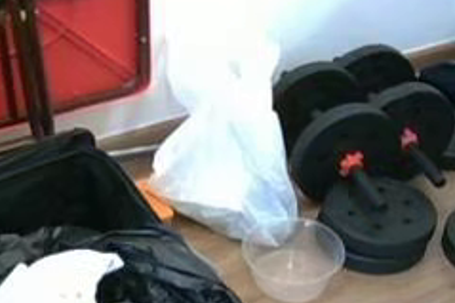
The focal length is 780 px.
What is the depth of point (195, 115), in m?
1.394
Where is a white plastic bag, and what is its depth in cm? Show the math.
Position in the image: (223, 166)
Endpoints: (217, 46), (225, 233)
Apparent size = √((225 - 217)² + (233 - 46)²) = 187 px
Actual size ≈ 34.5 cm
Depth = focal length × actual size / apparent size = 780 × 34.5 / 187 = 143.9 cm
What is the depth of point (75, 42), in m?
1.325
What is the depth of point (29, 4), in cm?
117.8
